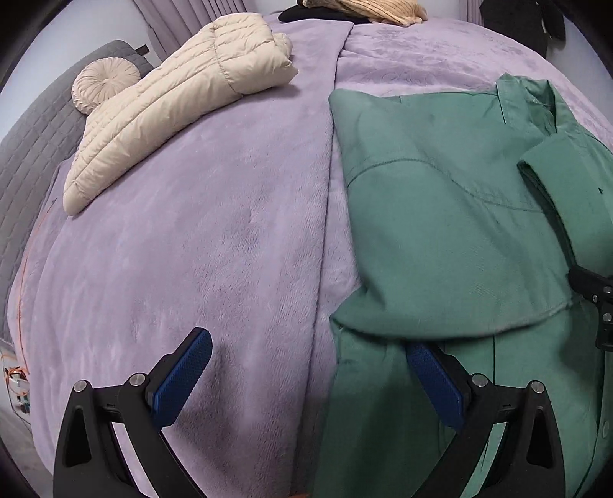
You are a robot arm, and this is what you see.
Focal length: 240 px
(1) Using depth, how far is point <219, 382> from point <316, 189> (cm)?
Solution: 14.8 centimetres or so.
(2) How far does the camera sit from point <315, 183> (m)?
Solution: 0.173 metres from the camera.
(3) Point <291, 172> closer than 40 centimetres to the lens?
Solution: Yep.
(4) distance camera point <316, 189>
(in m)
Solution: Looks like 0.169 metres.
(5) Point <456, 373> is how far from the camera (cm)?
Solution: Point <456, 373> sits about 7.2 centimetres away.
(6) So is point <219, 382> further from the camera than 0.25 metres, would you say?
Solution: Nope.
